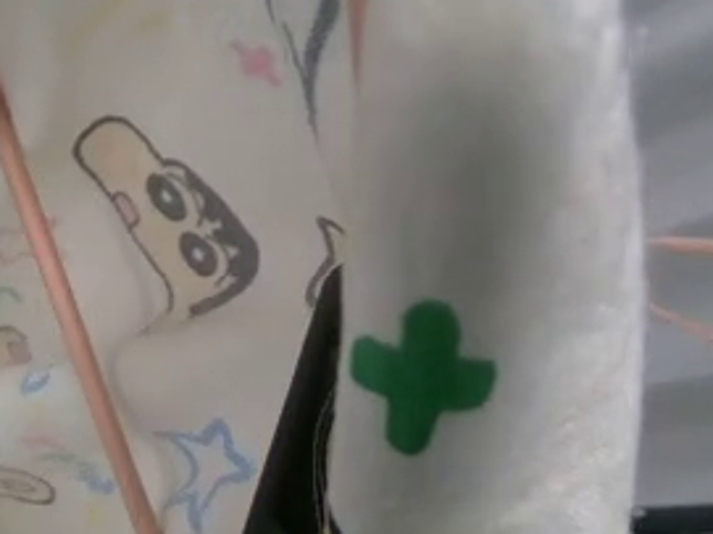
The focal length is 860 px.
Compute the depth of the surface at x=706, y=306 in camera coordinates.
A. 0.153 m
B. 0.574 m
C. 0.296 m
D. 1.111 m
D

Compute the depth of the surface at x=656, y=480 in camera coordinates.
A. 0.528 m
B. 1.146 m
B

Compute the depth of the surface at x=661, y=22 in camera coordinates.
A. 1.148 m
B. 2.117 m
A

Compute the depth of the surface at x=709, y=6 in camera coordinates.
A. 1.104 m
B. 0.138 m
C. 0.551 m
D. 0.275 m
A

